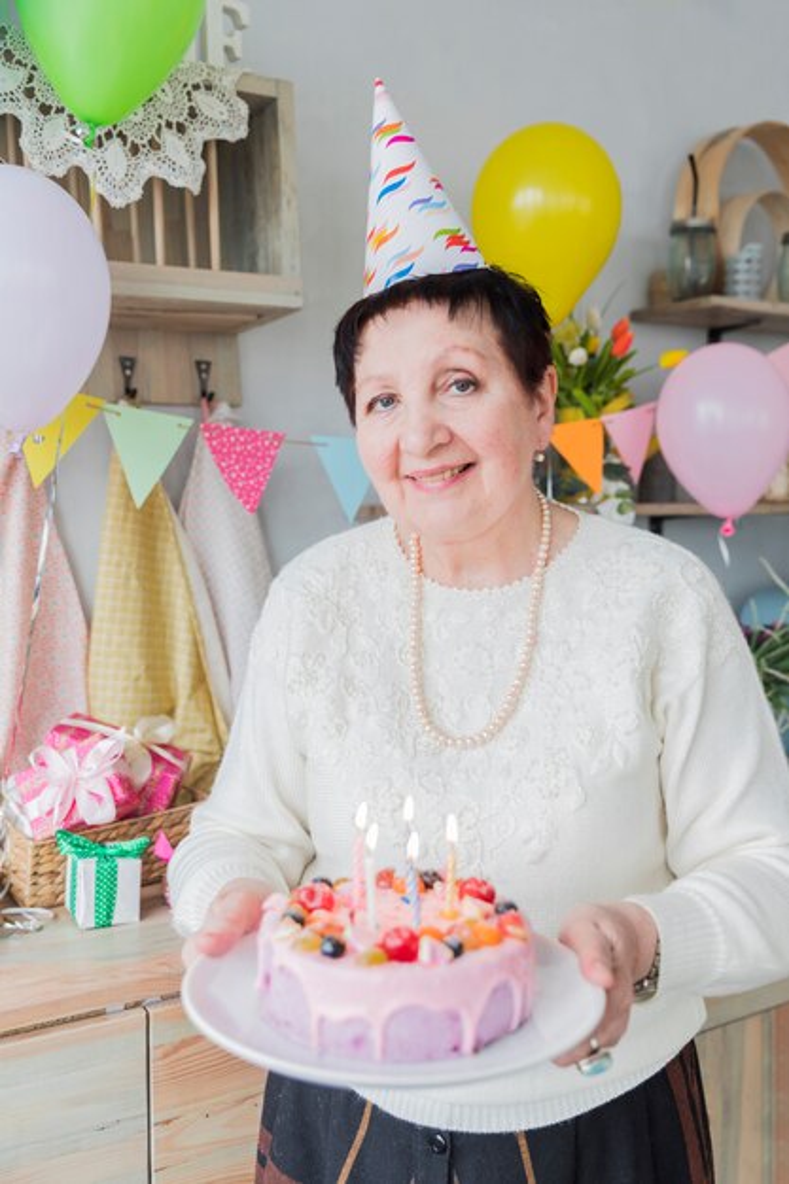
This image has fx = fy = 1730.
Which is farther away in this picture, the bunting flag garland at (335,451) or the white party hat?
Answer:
The bunting flag garland is deeper.
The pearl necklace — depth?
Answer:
Approximately 4.6 feet.
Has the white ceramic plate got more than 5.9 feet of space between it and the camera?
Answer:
no
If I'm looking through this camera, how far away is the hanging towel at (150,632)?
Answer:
Looks like 6.6 feet.
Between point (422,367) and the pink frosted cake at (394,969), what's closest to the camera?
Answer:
I'd say the pink frosted cake at (394,969).
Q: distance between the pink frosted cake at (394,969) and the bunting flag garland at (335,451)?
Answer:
roughly 3.2 feet
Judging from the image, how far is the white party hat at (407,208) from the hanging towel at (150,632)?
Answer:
2.3 feet
